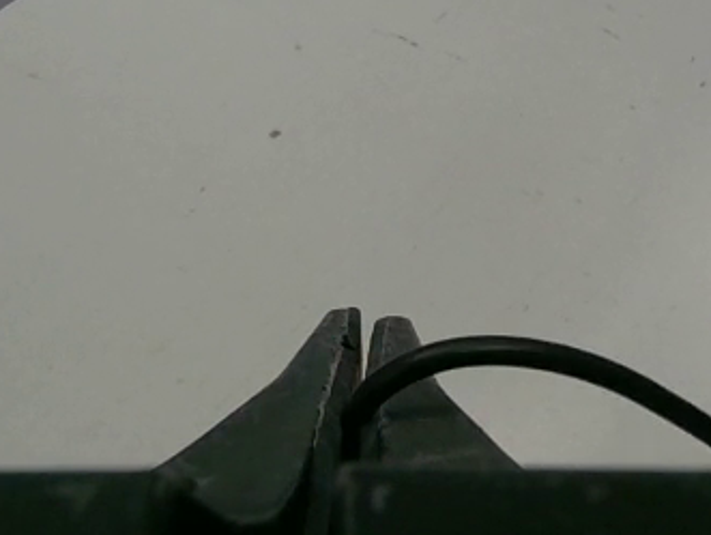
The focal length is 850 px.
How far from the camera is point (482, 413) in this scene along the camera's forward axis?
40.6 centimetres

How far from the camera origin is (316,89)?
20.56 inches

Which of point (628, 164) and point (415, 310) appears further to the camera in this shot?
point (628, 164)

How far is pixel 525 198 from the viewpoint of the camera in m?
0.47

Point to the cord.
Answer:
[589,359]

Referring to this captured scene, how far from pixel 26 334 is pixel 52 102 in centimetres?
16.0

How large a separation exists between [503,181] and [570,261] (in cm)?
6.3

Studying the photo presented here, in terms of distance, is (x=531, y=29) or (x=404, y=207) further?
(x=531, y=29)

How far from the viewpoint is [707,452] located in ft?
1.28

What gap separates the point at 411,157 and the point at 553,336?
0.14 meters

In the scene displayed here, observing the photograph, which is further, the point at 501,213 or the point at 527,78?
the point at 527,78

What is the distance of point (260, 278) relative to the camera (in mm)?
451

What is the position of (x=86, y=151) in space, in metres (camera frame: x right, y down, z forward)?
(-0.157, -0.068, 0.501)

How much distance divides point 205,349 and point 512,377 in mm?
154

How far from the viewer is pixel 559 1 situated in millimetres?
559

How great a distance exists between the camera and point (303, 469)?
8.1 centimetres

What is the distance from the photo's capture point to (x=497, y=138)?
1.628 ft

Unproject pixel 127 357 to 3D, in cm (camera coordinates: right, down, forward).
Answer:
(-11.3, 4.5, 42.9)
